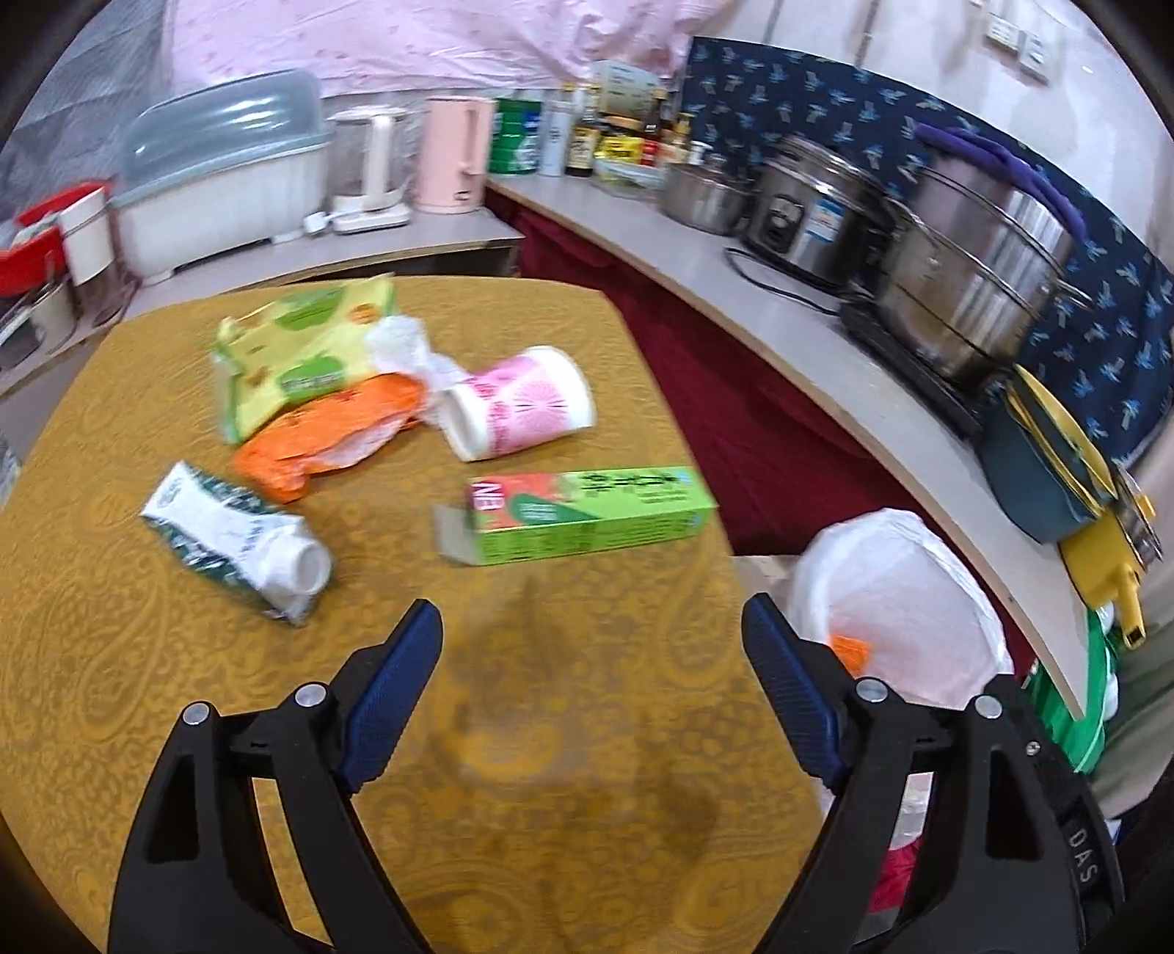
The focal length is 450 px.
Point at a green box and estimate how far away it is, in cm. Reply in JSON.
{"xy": [511, 518], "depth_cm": 23.9}
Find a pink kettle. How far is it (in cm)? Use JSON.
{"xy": [458, 124], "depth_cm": 59.9}
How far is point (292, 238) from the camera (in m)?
0.560
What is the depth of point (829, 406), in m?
0.425
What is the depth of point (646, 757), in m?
0.193
